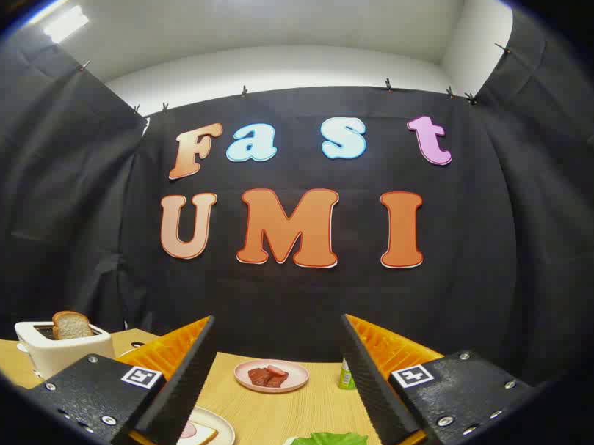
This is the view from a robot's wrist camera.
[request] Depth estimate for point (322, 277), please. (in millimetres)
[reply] 789 millimetres
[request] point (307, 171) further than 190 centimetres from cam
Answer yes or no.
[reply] no
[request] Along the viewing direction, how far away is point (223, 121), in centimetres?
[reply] 108.3 centimetres
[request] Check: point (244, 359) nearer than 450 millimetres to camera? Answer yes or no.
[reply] no
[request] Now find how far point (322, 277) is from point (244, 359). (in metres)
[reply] 0.407 metres
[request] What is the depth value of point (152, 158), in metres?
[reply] 1.109 metres
